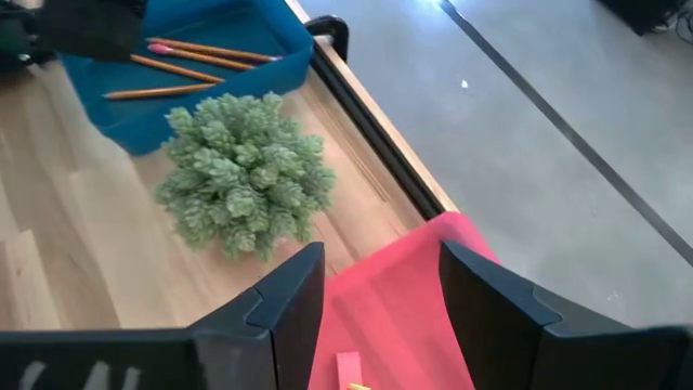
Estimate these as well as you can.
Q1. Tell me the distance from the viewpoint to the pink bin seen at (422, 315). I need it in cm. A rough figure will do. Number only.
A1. 36

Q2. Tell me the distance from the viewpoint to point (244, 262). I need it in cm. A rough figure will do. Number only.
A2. 36

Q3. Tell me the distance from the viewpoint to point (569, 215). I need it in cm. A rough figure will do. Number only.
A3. 148

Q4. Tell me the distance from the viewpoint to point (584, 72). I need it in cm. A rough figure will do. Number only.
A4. 189

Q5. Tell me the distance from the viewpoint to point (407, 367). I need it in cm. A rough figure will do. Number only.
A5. 34

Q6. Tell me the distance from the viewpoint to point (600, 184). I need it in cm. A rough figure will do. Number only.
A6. 158

